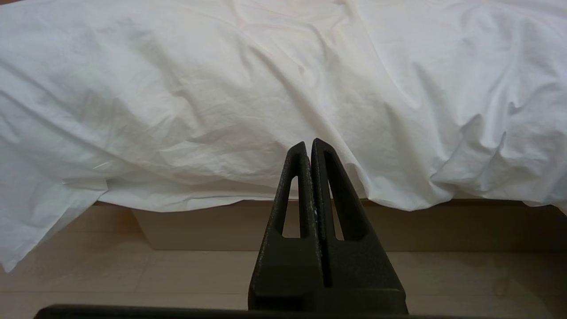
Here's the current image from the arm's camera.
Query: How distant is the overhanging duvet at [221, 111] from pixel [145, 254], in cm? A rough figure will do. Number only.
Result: 63
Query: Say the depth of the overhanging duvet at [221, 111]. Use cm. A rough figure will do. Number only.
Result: 44
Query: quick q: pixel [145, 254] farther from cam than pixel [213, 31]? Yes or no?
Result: yes
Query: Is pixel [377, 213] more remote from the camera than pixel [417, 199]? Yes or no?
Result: yes
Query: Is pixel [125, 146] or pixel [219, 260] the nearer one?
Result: pixel [125, 146]
